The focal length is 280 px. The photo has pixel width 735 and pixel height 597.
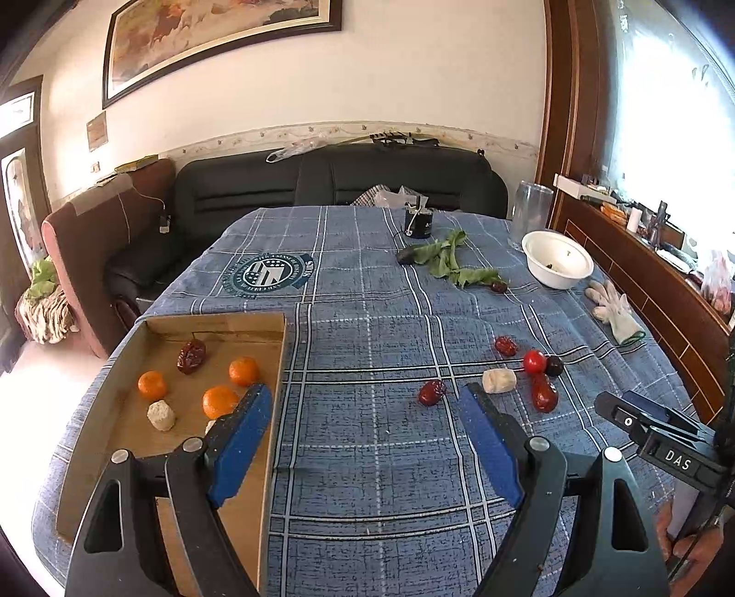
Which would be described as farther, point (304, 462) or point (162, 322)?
point (162, 322)

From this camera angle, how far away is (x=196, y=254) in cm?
127.4

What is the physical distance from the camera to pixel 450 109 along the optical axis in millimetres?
1218

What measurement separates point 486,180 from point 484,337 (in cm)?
120.9

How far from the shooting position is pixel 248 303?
377mm

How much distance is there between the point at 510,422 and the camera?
82mm

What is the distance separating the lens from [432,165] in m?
1.23

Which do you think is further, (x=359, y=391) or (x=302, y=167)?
(x=302, y=167)

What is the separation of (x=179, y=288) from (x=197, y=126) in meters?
1.61

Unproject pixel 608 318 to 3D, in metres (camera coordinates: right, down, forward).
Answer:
(0.399, 0.014, 0.338)

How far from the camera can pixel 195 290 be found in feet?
1.30

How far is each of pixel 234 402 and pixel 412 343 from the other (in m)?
0.20

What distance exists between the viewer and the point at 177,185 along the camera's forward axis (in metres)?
1.28

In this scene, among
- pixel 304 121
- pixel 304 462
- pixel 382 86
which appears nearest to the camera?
pixel 304 462

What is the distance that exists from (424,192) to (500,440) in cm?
137.7

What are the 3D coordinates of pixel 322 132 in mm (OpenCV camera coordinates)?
(-242, -976, 1329)

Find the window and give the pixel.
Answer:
(679, 92)

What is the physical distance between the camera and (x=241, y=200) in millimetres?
1312
